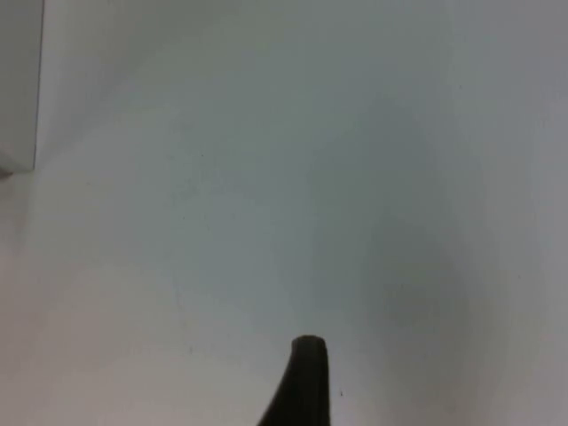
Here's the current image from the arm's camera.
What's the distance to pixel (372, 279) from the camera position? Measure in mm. 396 mm
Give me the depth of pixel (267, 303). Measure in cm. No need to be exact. 40 cm
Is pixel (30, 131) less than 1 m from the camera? Yes
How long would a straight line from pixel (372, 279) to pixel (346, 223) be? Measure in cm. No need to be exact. 5 cm
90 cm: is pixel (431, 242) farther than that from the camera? No
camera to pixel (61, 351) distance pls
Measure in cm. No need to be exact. 41 cm
